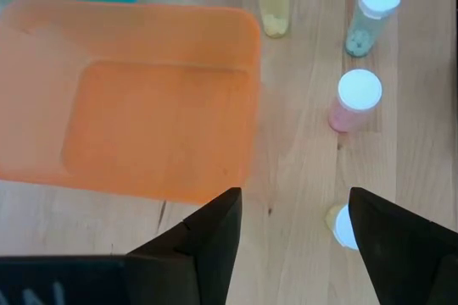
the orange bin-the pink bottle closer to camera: The pink bottle.
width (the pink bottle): 0.022 metres.
